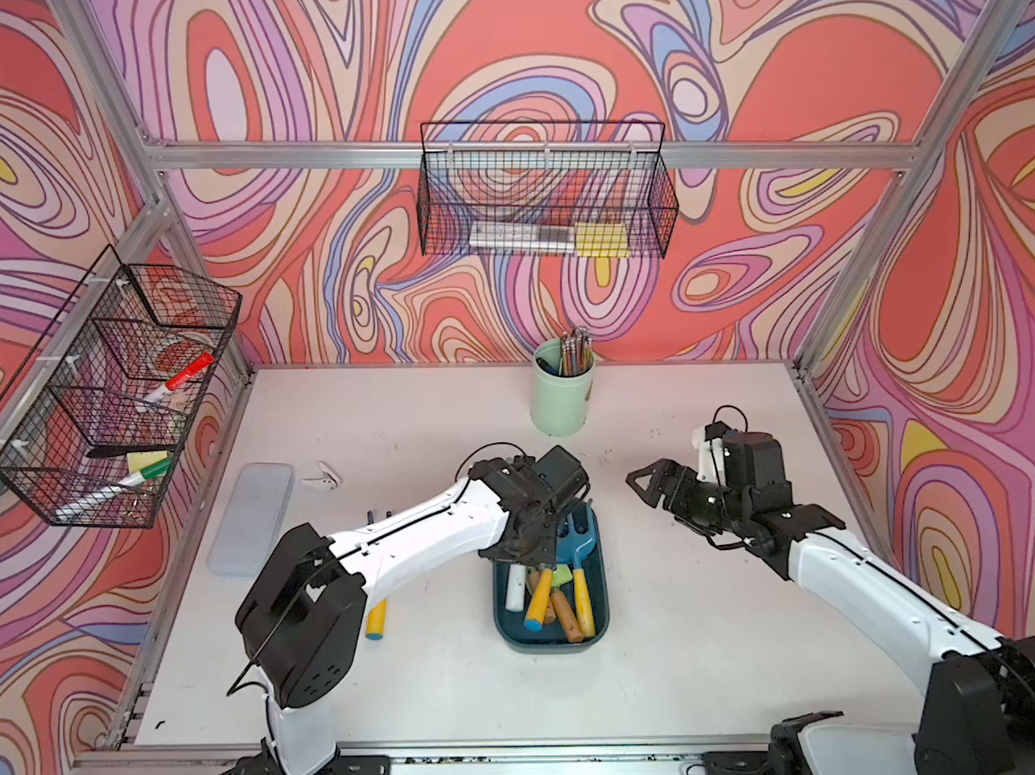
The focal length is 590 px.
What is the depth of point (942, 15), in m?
0.793
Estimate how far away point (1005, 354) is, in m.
0.775
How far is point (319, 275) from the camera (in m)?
1.104
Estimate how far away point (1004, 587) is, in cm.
78.6
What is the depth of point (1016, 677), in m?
0.456
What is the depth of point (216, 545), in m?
0.955
